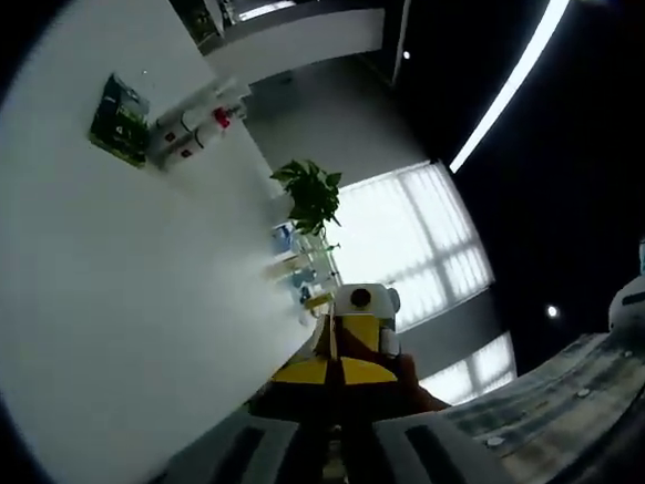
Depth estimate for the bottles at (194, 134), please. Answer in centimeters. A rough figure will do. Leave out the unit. 29
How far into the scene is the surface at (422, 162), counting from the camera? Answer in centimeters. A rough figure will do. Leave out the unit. 262
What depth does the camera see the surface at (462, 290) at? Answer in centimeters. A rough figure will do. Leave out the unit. 234
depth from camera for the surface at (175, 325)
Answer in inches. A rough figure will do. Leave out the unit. 9
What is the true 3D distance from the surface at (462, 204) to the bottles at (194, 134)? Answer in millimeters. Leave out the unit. 2969
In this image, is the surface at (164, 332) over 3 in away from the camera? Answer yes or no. Yes.
